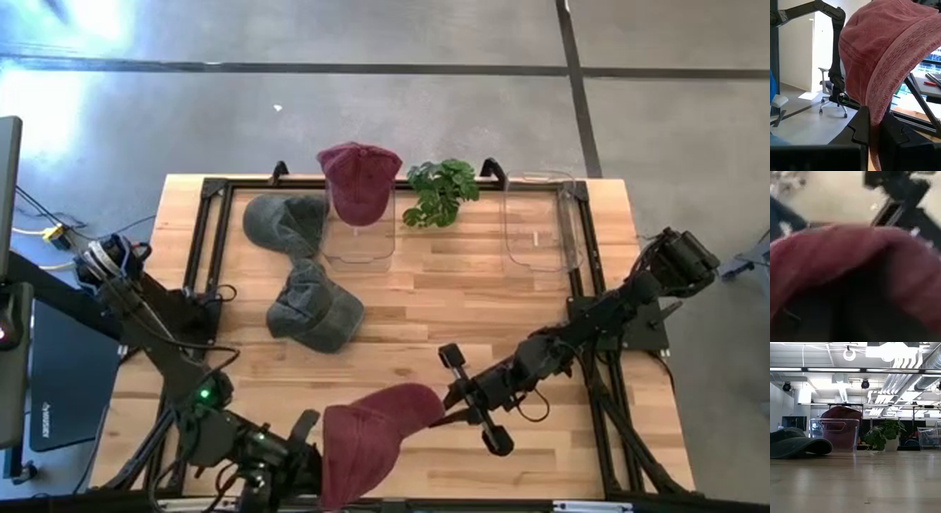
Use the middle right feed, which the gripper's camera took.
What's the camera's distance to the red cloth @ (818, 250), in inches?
That's 3.3 in.
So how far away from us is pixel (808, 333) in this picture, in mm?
It's roughly 67 mm from the lens.
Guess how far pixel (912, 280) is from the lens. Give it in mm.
About 91 mm.
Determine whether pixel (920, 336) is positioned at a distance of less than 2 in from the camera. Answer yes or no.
no
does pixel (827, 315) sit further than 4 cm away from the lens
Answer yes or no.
yes
